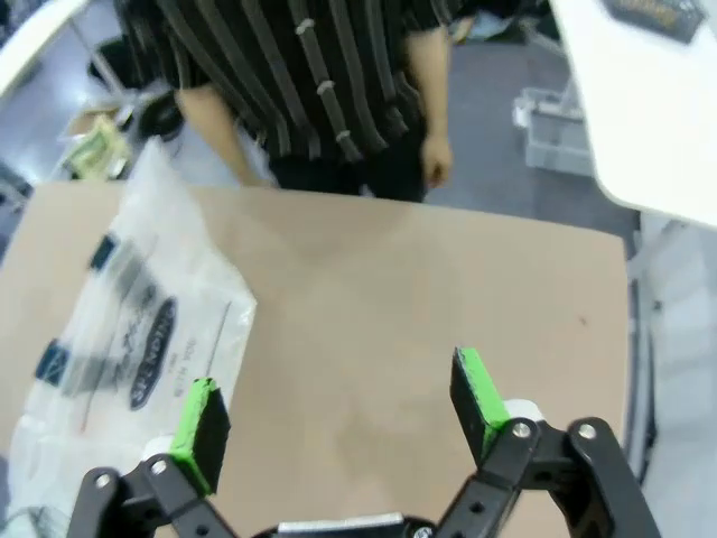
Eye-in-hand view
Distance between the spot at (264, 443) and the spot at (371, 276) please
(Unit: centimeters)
Roughly 26.9cm
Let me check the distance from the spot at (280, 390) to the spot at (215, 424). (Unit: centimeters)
Roughly 41.3cm
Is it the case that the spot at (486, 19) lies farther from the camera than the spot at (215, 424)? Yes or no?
Yes
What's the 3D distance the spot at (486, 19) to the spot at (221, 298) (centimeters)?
Roughly 227.0cm
